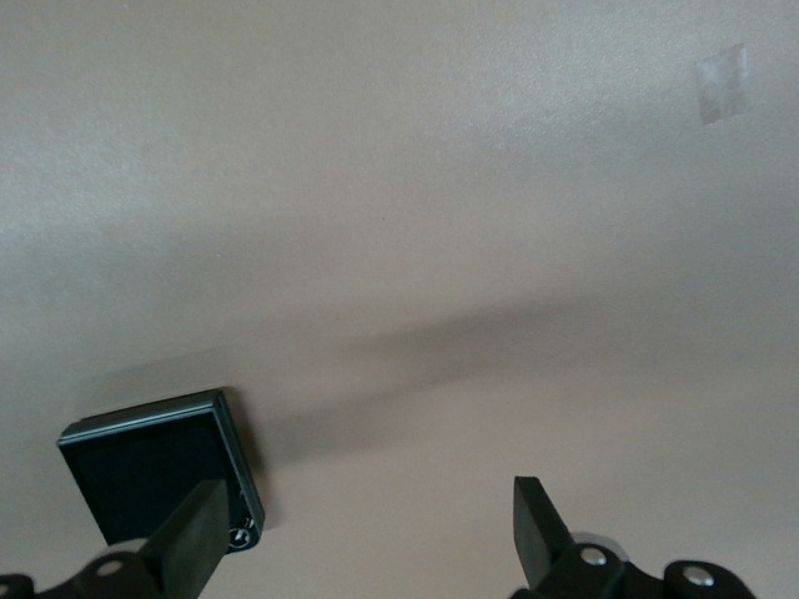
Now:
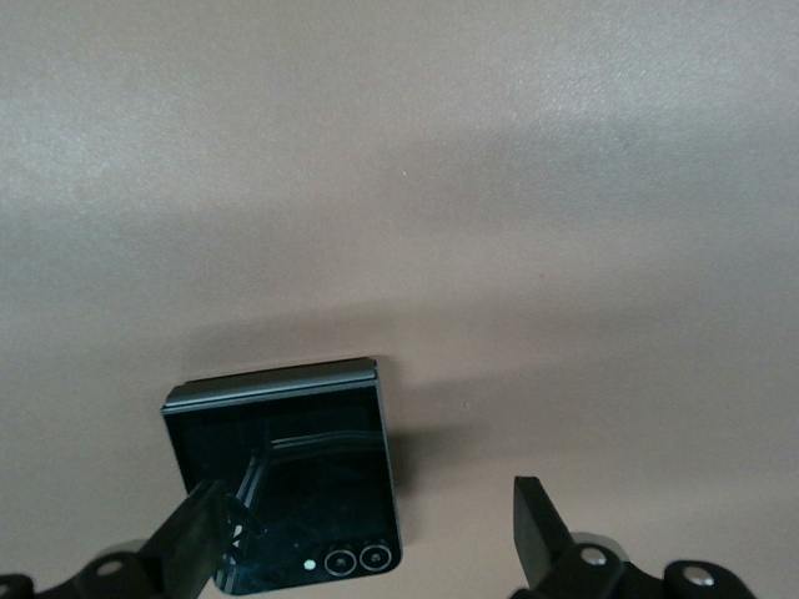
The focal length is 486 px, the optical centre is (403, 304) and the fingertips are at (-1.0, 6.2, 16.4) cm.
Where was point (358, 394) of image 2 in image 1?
[200, 419]
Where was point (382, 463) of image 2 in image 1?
[229, 466]
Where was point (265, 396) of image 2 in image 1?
[134, 425]
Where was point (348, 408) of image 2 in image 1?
[195, 430]
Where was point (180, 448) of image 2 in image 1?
[75, 469]
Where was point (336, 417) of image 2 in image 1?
[188, 436]
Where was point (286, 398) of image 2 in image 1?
[148, 426]
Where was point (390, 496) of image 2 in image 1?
[239, 490]
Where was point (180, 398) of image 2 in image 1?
[71, 433]
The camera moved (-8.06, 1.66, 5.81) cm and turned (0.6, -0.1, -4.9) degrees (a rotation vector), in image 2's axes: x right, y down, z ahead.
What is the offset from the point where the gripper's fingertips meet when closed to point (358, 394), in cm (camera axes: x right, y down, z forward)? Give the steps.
Match in image 1: (200, 419)
Lens distortion: small
Without the rotation = (200, 419) rotated by (-0.6, 0.1, 4.9) degrees = (191, 407)
Disparity in x = 191 - 358 = -167 px
Pixels from centre = 191 - 403 = -212 px
Depth = (focal length * move right - pixels from centre * move ahead) / disparity = (486 * (-8.06) - (-212) * 5.81) / (-167) = (-3917.16 - (-1231.72)) / (-167) = -2685.44 / (-167) = 16.1 cm
Right of the camera = (x - centre x) * depth / focal length = (358 - 403) * 16.1 / 486 = -1.5 cm
Down from the camera = (y - centre y) * depth / focal length = (394 - 304) * 16.1 / 486 = 3.0 cm
From the fingertips = (right, down, depth) - fingertips = (-1.5, 3.0, 16.1) - (-1.0, 6.2, 16.4) = (-0.5, -3.2, -0.3) cm
Would the fingertips close on that exact spot? no
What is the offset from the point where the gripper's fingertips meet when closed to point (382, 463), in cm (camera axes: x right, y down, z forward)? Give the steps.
Match in image 1: (229, 466)
Lens distortion: small
Without the rotation = (229, 466) rotated by (-0.6, 0.1, 4.9) degrees = (216, 456)
Disparity in x = 216 - 382 = -166 px
Pixels from centre = 216 - 403 = -187 px
Depth = (focal length * move right - pixels from centre * move ahead) / disparity = (486 * (-8.06) - (-187) * 5.81) / (-166) = (-3917.16 - (-1086.47)) / (-166) = -2830.69 / (-166) = 17.1 cm
Right of the camera = (x - centre x) * depth / focal length = (382 - 403) * 17.1 / 486 = -0.7 cm
Down from the camera = (y - centre y) * depth / focal length = (463 - 304) * 17.1 / 486 = 5.6 cm
From the fingertips = (right, down, depth) - fingertips = (-0.7, 5.6, 17.1) - (-1.0, 6.2, 16.4) = (0.3, -0.6, 0.7) cm
Would the fingertips close on that exact spot? maybe
